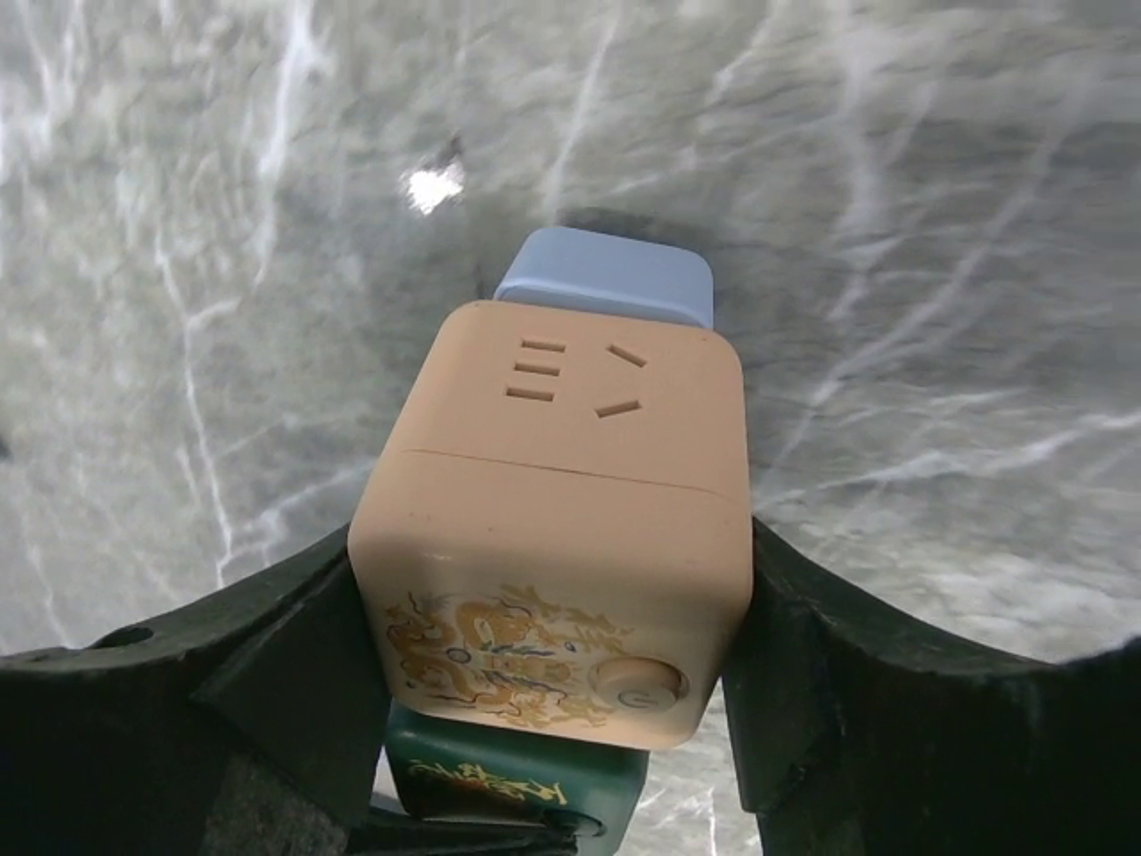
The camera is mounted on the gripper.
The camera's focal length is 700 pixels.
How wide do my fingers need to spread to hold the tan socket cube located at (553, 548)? 0.056 m
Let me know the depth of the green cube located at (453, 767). 0.143 m
